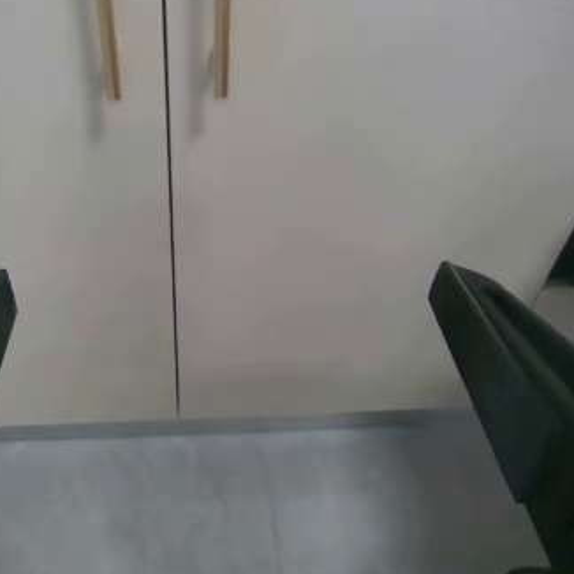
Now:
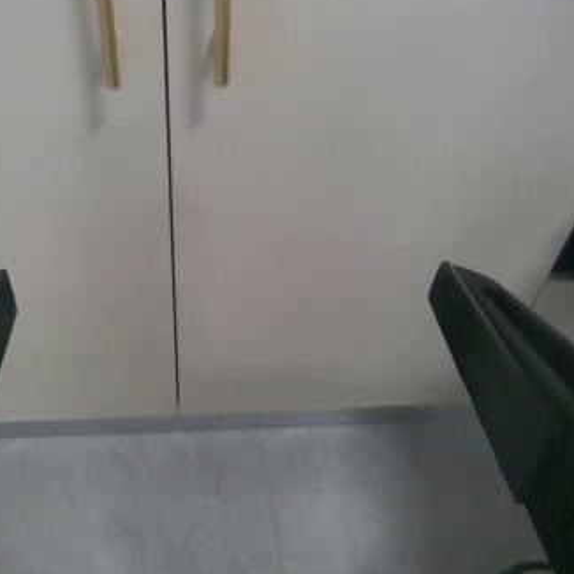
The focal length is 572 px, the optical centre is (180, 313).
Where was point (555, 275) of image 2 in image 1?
[551, 282]
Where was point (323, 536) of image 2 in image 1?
[321, 539]
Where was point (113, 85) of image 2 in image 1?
[114, 97]
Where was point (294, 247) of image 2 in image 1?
[294, 253]
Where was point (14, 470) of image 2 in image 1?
[15, 473]
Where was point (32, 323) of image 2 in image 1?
[31, 325]
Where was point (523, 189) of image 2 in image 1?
[520, 196]
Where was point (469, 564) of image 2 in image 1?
[466, 567]
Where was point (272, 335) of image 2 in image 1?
[271, 340]
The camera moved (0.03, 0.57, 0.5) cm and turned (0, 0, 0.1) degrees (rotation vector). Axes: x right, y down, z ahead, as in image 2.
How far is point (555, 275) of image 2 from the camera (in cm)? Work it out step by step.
In image 1: (551, 282)
Lens distortion: too large to triangulate
Estimated depth ≈ 59.5 cm
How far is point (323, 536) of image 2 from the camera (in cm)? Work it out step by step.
In image 1: (321, 539)
Lens distortion: small
With the camera's turn undone = (321, 539) rotated by (0, 0, -0.1) degrees = (321, 539)
Parallax in y = 539 - 536 = 3 px, too small to triangulate
Estimated depth ≈ 71.5 cm
